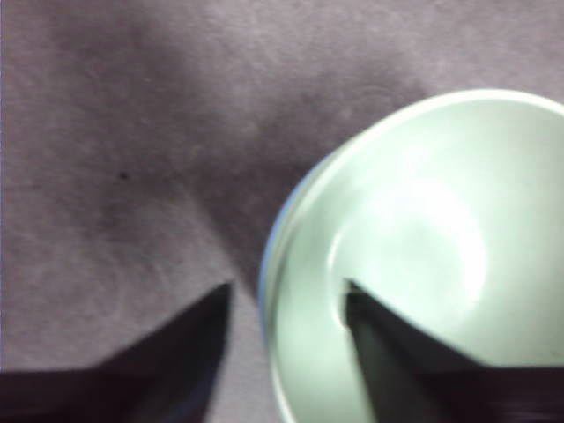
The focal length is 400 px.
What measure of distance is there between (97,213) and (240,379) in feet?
0.345

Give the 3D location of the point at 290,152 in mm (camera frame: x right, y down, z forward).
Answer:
(1, -31, 208)

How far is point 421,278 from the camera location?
7.94 inches

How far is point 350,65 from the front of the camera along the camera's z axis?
0.217 meters

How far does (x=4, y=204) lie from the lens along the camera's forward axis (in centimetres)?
18.3

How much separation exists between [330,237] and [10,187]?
15.0 cm

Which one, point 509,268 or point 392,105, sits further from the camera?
point 392,105

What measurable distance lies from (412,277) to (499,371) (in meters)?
0.149

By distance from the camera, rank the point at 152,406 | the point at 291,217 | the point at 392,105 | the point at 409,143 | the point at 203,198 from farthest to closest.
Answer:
the point at 392,105
the point at 203,198
the point at 409,143
the point at 291,217
the point at 152,406

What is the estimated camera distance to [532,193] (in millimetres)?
176

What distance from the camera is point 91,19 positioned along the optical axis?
194mm

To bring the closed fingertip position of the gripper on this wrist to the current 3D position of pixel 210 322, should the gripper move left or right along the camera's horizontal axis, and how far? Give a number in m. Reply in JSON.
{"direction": "left", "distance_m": 0.022}

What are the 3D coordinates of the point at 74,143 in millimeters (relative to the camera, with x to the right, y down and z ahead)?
(-101, -33, 189)

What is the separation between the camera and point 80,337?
0.185 m

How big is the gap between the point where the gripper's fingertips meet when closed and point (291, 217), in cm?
2.9

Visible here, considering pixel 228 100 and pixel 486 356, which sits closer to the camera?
pixel 486 356

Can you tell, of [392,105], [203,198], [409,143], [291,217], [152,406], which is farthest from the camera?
[392,105]

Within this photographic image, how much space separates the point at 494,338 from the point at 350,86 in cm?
14.3

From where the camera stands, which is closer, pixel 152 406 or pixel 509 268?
pixel 152 406

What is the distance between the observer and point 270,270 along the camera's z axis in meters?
0.129

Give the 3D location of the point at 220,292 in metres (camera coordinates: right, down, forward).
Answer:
(-0.020, 0.024, 0.120)

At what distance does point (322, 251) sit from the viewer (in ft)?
0.629

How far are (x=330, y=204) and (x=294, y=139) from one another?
46 millimetres

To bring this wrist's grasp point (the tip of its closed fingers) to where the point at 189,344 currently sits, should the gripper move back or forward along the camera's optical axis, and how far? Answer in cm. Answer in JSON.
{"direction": "back", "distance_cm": 3.1}

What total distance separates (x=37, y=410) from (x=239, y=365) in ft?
0.502

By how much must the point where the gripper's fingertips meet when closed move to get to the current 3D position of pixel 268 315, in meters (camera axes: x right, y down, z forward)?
(-0.007, 0.004, 0.005)

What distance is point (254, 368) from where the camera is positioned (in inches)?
7.80
